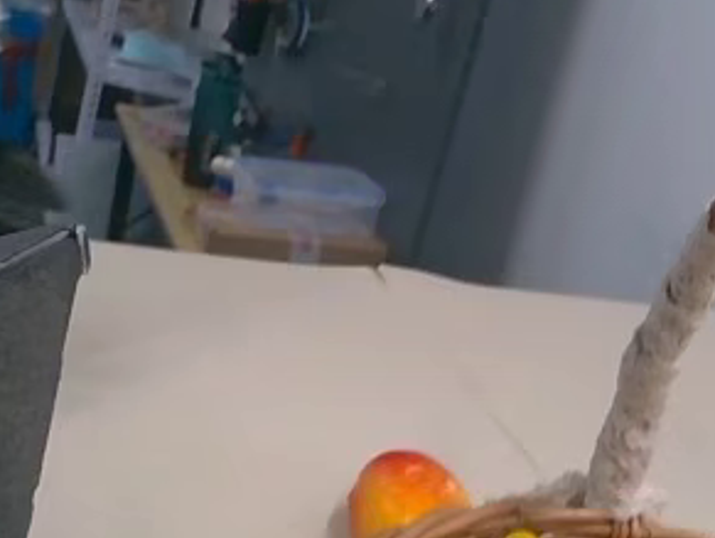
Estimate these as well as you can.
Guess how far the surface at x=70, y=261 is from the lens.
Approx. 9.9 cm
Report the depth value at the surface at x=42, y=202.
Approx. 42.2 cm
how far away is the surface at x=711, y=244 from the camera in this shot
Approx. 26.8 cm
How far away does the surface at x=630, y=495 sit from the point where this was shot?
Approx. 32.1 cm
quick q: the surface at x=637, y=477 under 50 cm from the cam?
Yes
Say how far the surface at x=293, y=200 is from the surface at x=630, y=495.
Approx. 95.7 cm
